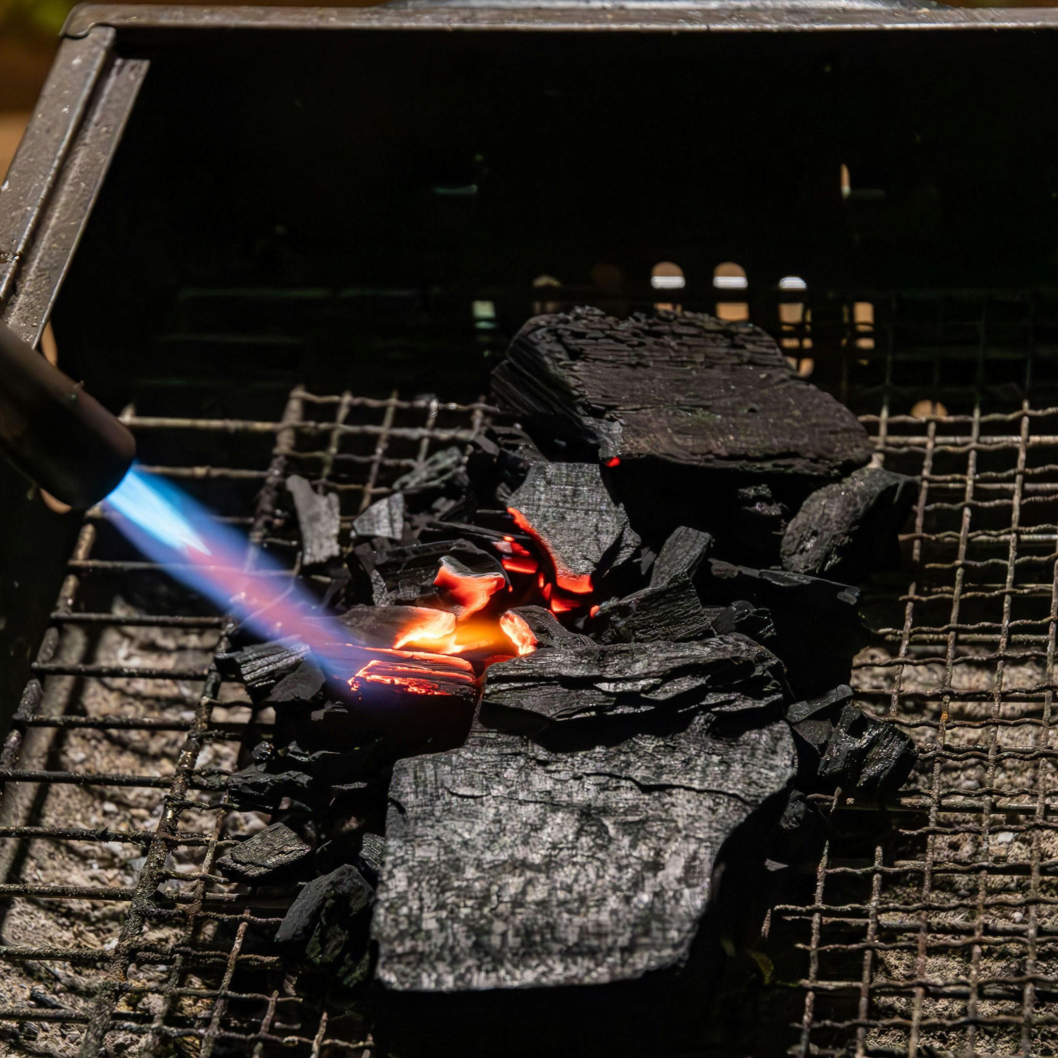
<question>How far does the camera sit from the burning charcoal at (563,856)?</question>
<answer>532mm.</answer>
